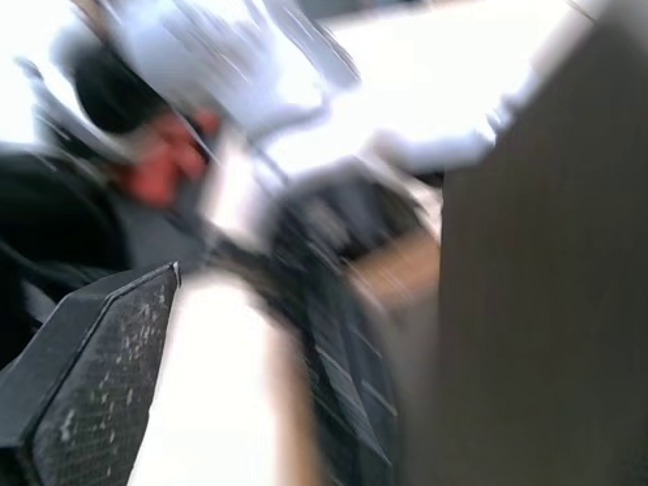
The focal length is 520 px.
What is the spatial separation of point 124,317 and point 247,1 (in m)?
0.163

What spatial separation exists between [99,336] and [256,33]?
0.164m

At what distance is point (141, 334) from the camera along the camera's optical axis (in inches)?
3.25

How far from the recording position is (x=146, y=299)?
0.281 ft

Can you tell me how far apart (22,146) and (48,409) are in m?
0.262

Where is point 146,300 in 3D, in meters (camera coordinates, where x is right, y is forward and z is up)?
(-0.029, 0.086, -0.010)

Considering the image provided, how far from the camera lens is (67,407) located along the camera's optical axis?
0.196 feet

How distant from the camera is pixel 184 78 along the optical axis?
0.216 meters

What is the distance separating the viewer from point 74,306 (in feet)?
0.238

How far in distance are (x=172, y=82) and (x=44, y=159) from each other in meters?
0.107

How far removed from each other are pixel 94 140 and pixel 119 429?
24.7 centimetres

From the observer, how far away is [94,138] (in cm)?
28.2

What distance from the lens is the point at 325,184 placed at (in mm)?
181

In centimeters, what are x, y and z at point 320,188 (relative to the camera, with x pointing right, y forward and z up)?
(-0.1, 18.1, 1.9)

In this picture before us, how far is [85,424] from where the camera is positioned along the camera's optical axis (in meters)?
0.063

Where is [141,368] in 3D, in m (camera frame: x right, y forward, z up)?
(-0.029, 0.081, -0.020)

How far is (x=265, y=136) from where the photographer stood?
0.207m
